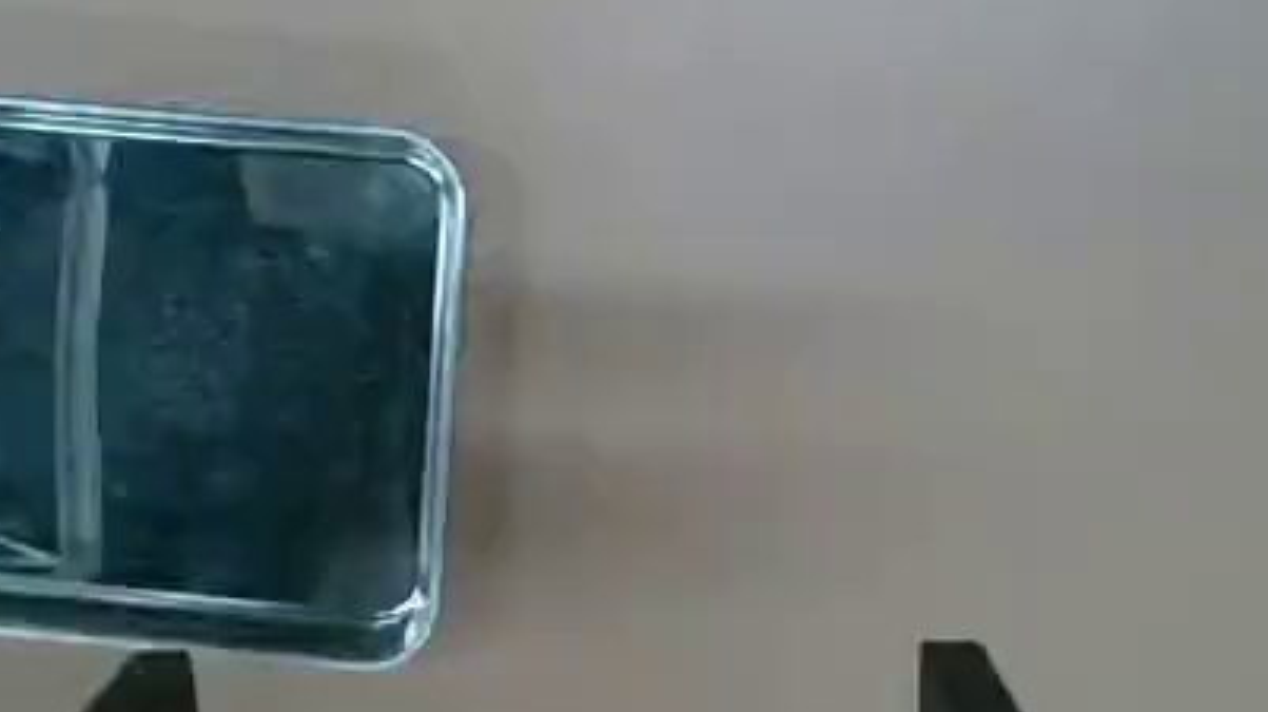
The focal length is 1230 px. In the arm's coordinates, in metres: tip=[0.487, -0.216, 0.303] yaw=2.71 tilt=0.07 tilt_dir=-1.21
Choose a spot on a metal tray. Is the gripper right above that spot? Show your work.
Metal tray: pixel (178, 438)
Going straight down, the gripper lands at: (656, 315)
Error right in the image ≈ -0.182 m
Error up in the image ≈ -0.047 m
Image right, in the arm's axes = (cos(yaw), sin(yaw)) = (cos(2.71), sin(2.71)) = (-0.908, 0.418)
Image up, in the arm's axes = (-sin(yaw), cos(yaw)) = (-0.418, -0.908)
Move = error right × image right + error up × image up = -0.182 × (-0.908, 0.418) + (-0.047) × (-0.418, -0.908) = (0.185, -0.033) m
Target = tip + move = (0.487, -0.216) + (0.185, -0.033) = (0.672, -0.249) m
Length of the move = √(0.185² + (-0.033)²) = 0.188 m
Lined up (within 0.02 m)? 0.188 ≥ 0.02, so no
